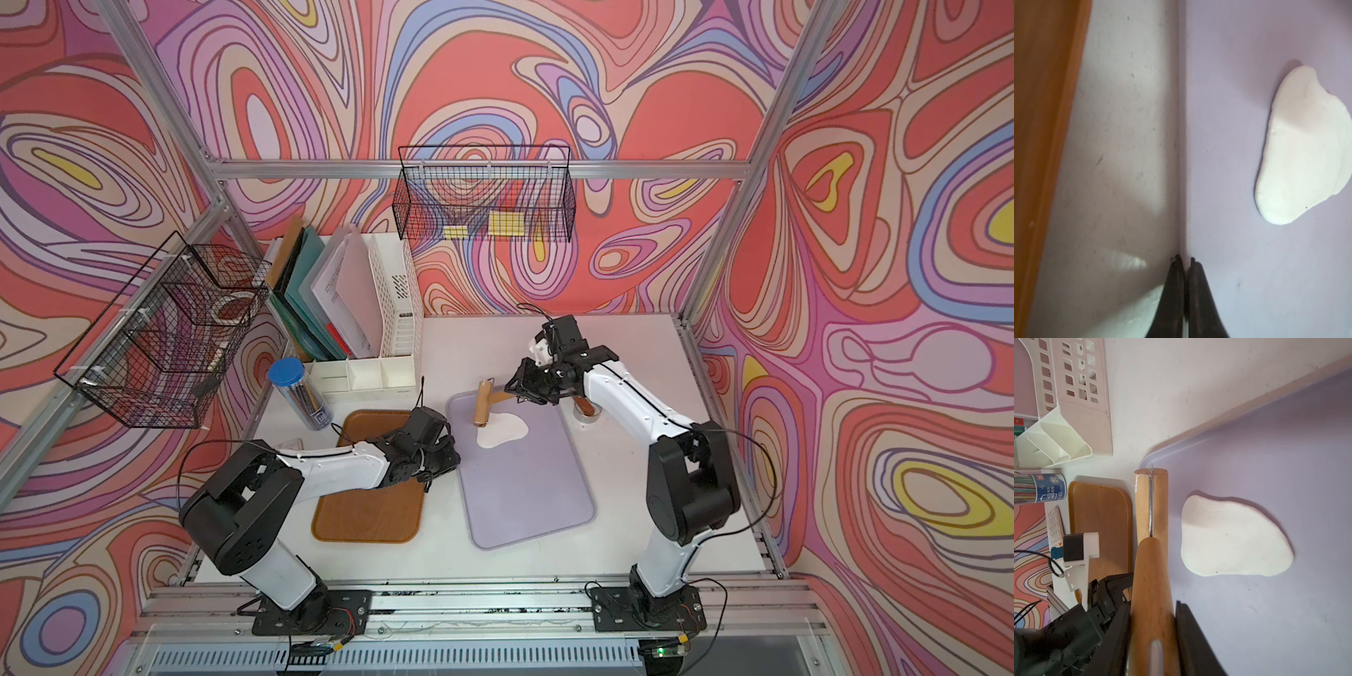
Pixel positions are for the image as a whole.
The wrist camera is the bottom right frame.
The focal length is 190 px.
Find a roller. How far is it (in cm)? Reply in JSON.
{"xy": [1151, 501], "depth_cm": 15.4}
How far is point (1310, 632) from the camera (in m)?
0.18
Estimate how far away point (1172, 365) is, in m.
0.25
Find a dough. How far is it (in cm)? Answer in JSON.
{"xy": [1234, 537], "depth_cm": 21.7}
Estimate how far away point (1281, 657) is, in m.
0.20
